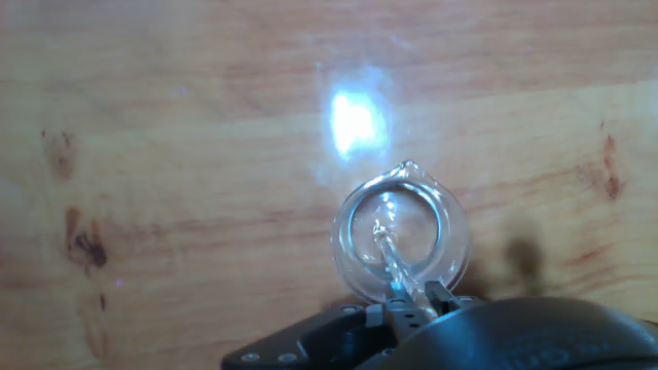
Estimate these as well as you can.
The distance from the camera to the spot at <258, 329> comes out to 41 cm.
Relative to the camera, the spot at <173, 155> sits at a depth of 41 cm.
The 3D distance between the spot at <15, 132> and the spot at <212, 256> comes to 21 cm.
The image puts the spot at <3, 103> at a depth of 42 cm.
